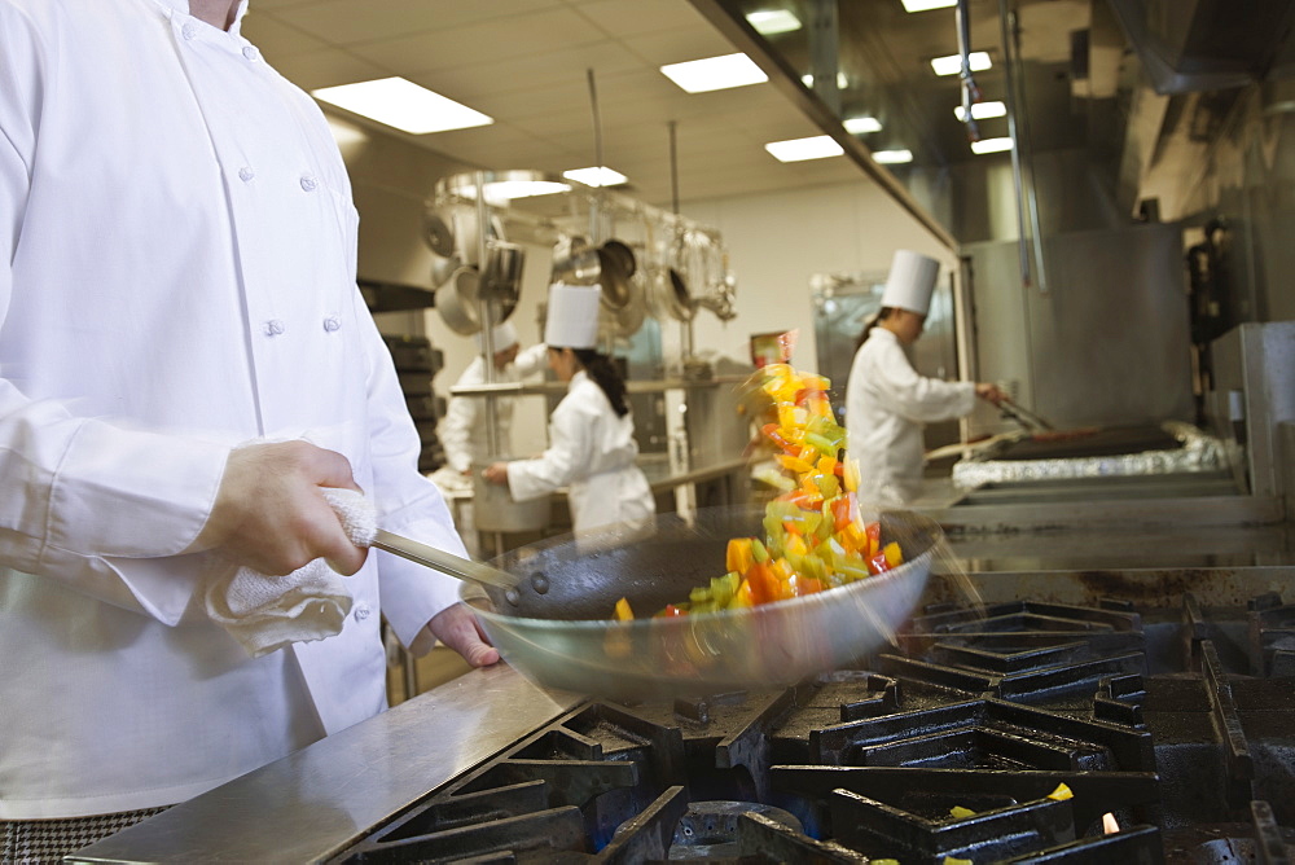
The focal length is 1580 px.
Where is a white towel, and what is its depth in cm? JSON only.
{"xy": [292, 592], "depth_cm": 118.1}
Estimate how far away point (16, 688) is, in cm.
120.5
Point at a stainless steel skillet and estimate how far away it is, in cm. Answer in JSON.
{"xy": [693, 644], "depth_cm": 109.4}
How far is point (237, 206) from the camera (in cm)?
124.5
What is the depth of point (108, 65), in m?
1.22
